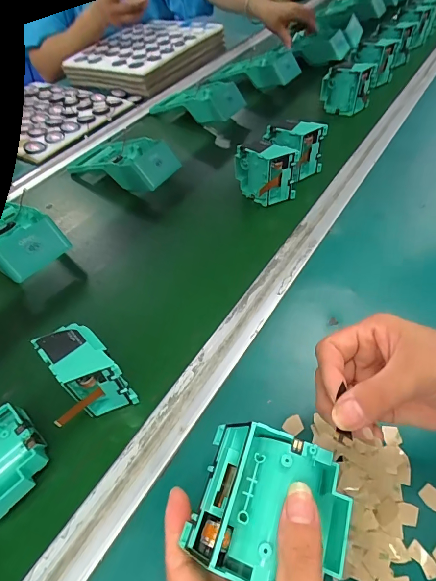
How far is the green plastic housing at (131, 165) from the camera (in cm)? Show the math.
Edge pixels: (71, 174), (178, 158)
True span ≈ 16.9 cm
Apparent span = √((178 − 71)² + (174 − 158)²) = 108 px
Focal length ≈ 360 px
Distance = focal length × true span / apparent span = 360 × 16.9 / 108 = 56.3 cm
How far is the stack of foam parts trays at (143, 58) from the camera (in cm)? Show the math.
Edge pixels: (88, 88), (215, 22)
True span ≈ 32.9 cm
Apparent span = √((215 − 88)² + (88 − 22)²) = 143 px
Distance = focal length × true span / apparent span = 360 × 32.9 / 143 = 82.8 cm
